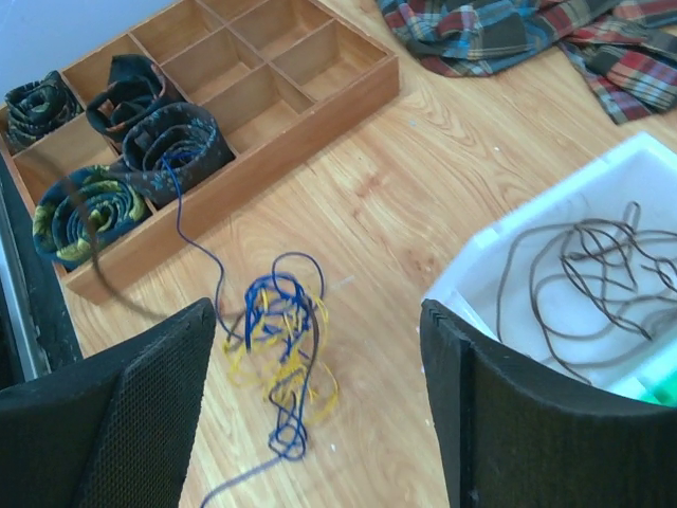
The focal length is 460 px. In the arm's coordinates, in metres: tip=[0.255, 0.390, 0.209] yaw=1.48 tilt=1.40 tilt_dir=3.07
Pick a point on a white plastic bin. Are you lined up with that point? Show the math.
White plastic bin: pixel (641, 174)
Where the gripper would land, going straight down: (367, 421)
Gap right in the image ≈ 0.194 m
Gap up in the image ≈ 0.139 m
Image right, in the arm's axes = (cos(yaw), sin(yaw)) = (cos(1.48), sin(1.48)) = (0.091, 0.996)
Image up, in the arm's axes = (-sin(yaw), cos(yaw)) = (-0.996, 0.091)
Move = gap right × image right + gap up × image up = 0.194 × (0.091, 0.996) + 0.139 × (-0.996, 0.091) = (-0.121, 0.206) m
Goal = tip + move = (0.255, 0.390) + (-0.121, 0.206) = (0.134, 0.596) m
Length of the move = √((-0.121)² + 0.206²) = 0.239 m
Lined up (within 0.02 m)? 0.239 ≥ 0.02, so no
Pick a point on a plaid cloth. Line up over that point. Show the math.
Plaid cloth: pixel (476, 37)
Where the gripper would land, going straight down: (367, 421)
Gap right in the image ≈ 0.123 m
Gap up in the image ≈ 0.351 m
Image right, in the arm's axes = (cos(yaw), sin(yaw)) = (cos(1.48), sin(1.48)) = (0.091, 0.996)
Image up, in the arm's axes = (-sin(yaw), cos(yaw)) = (-0.996, 0.091)
Move = gap right × image right + gap up × image up = 0.123 × (0.091, 0.996) + 0.351 × (-0.996, 0.091) = (-0.338, 0.154) m
Goal = tip + move = (0.255, 0.390) + (-0.338, 0.154) = (-0.083, 0.544) m
Length of the move = √((-0.338)² + 0.154²) = 0.371 m
Lined up before the move (within 0.02 m)? 0.371 ≥ 0.02, so no
